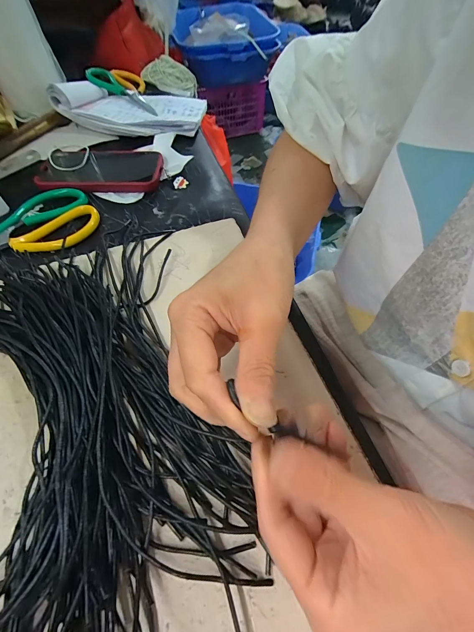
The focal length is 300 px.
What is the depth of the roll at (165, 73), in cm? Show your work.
Opposite edges: (144, 67), (197, 97)
Actual size ≈ 11.8 cm
Size in pixels = √((197 − 144)² + (97 − 67)²) = 61 px
Depth = focal length × actual size ÷ size in pixels = 300 × 11.8 ÷ 61 = 58.0 cm
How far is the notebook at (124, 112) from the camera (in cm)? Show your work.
Opposite edges: (48, 98), (201, 122)
Actual size ≈ 25.6 cm
Size in pixels = √((201 − 48)² + (122 − 98)²) = 155 px
Depth = focal length × actual size ÷ size in pixels = 300 × 25.6 ÷ 155 = 49.5 cm
